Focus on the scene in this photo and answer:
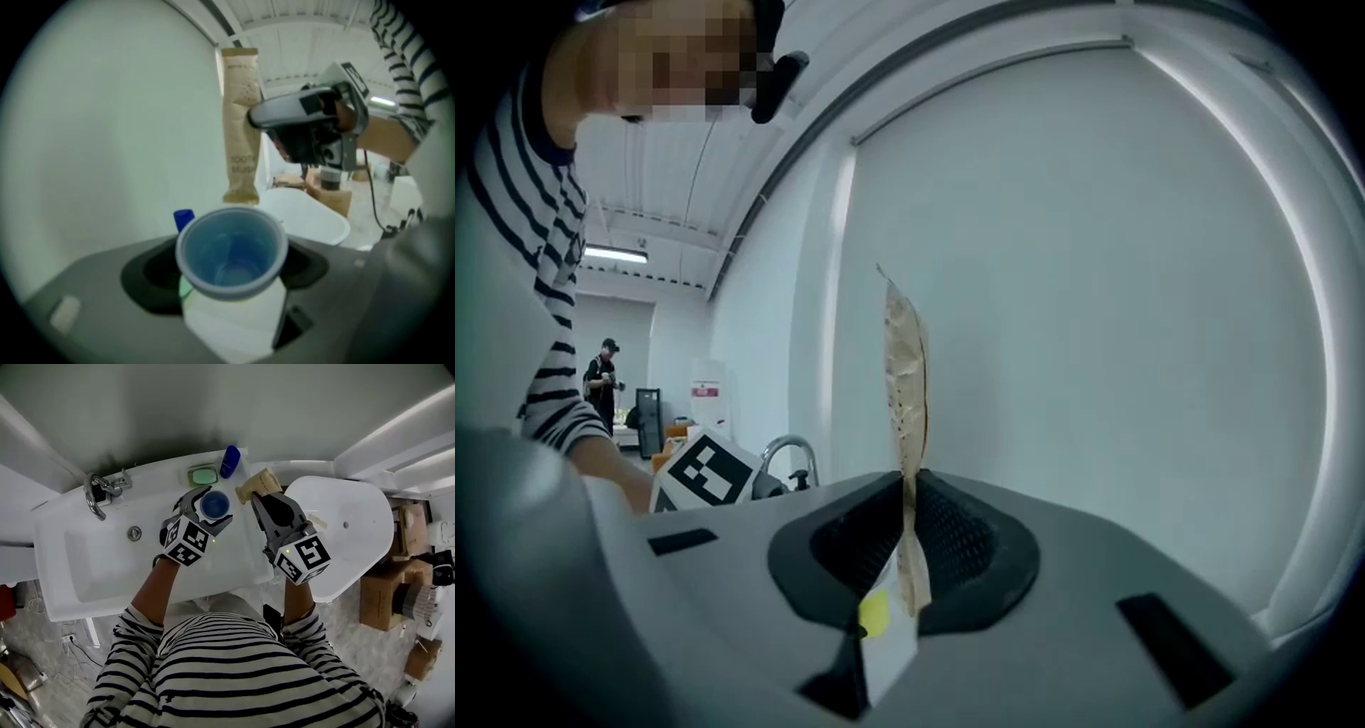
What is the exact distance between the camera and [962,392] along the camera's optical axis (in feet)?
1.611

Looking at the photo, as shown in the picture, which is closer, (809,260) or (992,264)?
(992,264)

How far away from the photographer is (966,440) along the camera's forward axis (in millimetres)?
473

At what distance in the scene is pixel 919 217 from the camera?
610 millimetres

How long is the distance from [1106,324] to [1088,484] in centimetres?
31.6

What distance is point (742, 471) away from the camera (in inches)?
5.62

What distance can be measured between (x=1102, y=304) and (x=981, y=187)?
453mm

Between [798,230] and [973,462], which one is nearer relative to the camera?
[973,462]

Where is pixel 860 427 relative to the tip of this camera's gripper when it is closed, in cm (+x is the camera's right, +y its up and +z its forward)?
(-15.5, -15.8, 55.9)

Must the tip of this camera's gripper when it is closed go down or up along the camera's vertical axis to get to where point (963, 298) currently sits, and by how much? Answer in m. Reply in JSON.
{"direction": "up", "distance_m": 0.208}

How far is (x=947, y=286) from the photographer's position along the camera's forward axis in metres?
0.536

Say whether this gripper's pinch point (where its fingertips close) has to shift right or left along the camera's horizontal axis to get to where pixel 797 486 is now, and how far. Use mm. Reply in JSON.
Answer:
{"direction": "left", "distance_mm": 280}

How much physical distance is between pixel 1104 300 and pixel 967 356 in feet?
1.047

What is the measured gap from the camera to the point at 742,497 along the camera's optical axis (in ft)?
0.414

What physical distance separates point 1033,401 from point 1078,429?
0.106 meters

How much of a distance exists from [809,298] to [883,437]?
1.837ft

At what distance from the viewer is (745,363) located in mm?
1008

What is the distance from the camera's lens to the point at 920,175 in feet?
2.055

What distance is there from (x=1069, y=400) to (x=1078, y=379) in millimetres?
44

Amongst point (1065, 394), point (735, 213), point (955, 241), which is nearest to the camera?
point (1065, 394)

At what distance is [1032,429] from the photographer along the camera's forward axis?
0.397m

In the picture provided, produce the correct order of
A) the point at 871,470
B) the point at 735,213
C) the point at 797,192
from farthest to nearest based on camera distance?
the point at 735,213 → the point at 797,192 → the point at 871,470

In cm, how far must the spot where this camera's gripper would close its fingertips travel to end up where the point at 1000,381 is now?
39.2

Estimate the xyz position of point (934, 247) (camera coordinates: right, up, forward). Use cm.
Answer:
(6.8, 32.5, 56.7)

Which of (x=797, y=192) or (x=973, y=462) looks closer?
(x=973, y=462)

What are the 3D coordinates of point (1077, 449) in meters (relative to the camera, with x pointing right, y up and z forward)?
(0.326, -0.173, 0.342)

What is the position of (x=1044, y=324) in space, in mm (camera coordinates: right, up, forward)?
(277, 77, 401)
